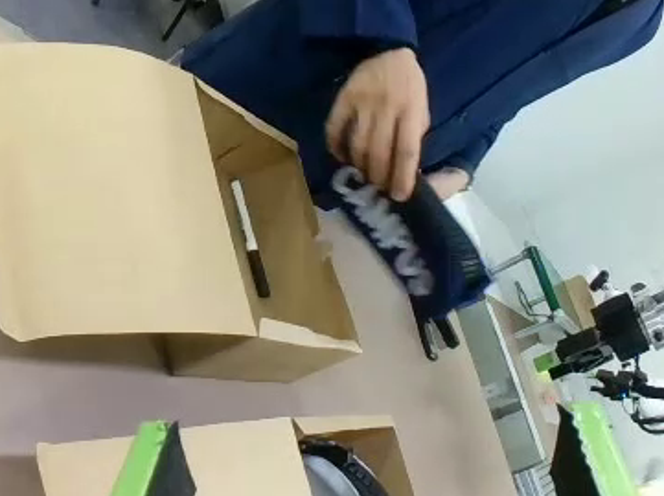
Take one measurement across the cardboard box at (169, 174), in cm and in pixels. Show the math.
Actual size ≈ 24.3 cm
Edges: (169, 65), (169, 362)
Size in the image = 362 - 65 = 297 px
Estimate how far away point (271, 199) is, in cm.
71.1
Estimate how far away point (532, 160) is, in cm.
352.5
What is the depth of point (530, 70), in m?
0.80
